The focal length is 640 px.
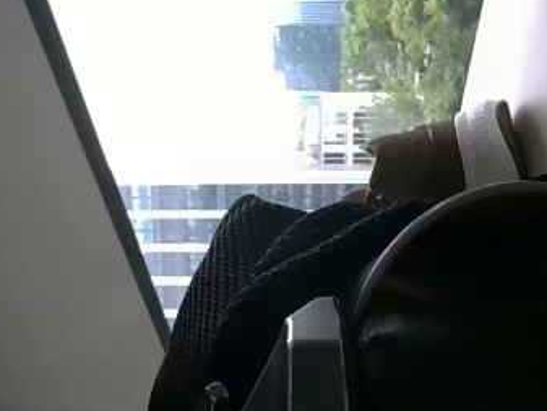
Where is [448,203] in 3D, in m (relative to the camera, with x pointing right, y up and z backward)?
(0.029, 0.000, -0.104)

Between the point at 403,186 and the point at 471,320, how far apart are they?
0.445m

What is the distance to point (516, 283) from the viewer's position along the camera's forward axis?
0.344ft

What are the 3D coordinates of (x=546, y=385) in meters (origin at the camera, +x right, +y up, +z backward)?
(0.045, -0.029, -0.101)

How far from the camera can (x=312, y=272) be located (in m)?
0.114

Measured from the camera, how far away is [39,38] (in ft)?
2.663

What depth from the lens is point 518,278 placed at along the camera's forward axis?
0.104 m

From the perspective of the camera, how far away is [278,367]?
0.074 meters

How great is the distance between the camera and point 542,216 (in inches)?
3.89

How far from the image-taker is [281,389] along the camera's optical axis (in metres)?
0.071

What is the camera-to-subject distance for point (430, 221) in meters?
0.103

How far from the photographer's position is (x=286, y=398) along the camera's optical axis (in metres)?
0.069

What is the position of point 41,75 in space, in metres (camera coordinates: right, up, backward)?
(-0.297, 0.164, -0.841)
